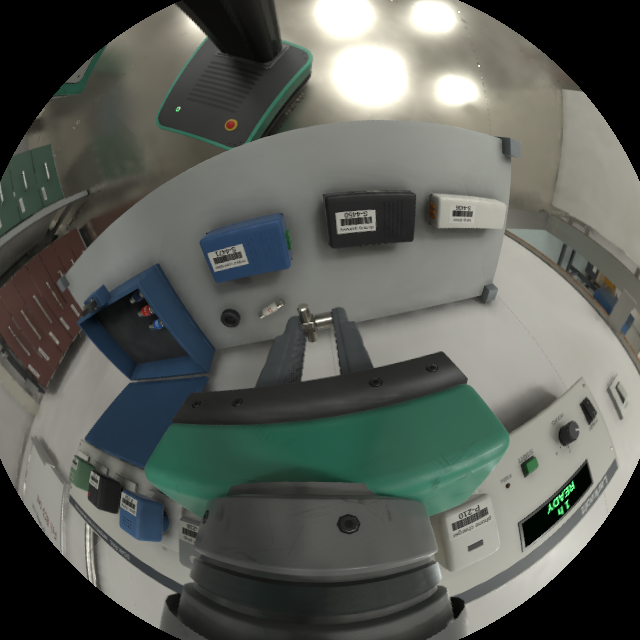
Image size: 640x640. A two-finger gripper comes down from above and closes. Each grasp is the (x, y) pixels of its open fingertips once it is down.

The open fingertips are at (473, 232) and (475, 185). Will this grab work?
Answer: Yes

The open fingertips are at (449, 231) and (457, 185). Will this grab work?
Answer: Yes

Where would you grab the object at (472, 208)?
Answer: [[462, 229], [465, 188]]

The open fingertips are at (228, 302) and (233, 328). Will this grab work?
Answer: Yes

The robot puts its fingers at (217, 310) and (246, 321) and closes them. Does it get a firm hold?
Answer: Yes

